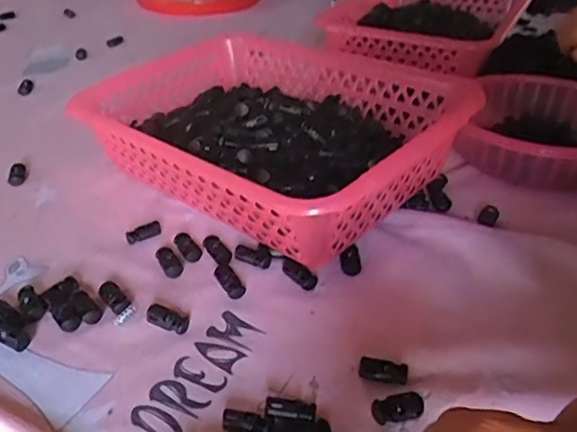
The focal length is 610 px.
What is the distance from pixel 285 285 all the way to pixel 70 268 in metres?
0.16

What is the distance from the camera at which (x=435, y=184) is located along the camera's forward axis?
20.80 inches

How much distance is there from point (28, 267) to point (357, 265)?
23.8 centimetres

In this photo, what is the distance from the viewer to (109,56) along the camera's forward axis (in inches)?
32.59

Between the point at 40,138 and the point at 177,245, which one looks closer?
the point at 177,245

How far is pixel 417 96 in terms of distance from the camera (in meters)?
0.51

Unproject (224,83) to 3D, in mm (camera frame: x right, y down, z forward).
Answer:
(-66, -137, 629)

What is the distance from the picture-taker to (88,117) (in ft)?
1.67

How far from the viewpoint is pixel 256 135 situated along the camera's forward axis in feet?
1.59

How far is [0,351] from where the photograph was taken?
367 mm

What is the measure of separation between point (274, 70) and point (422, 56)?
0.602 ft

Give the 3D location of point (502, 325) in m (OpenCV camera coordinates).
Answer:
(0.139, 0.071, 0.406)

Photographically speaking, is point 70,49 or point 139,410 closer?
point 139,410

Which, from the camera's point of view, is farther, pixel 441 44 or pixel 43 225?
pixel 441 44

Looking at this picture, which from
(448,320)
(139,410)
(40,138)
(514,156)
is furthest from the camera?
(40,138)

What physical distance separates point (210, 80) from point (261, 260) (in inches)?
10.04

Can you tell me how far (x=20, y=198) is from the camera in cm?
51.4

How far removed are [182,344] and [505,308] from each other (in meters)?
0.22

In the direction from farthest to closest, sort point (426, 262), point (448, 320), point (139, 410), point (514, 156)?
1. point (514, 156)
2. point (426, 262)
3. point (448, 320)
4. point (139, 410)

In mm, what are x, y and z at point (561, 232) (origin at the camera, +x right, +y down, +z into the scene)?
(206, 12, 477)

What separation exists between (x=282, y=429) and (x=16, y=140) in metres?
0.42

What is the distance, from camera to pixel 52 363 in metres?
0.36

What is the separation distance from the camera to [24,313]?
39.1 cm
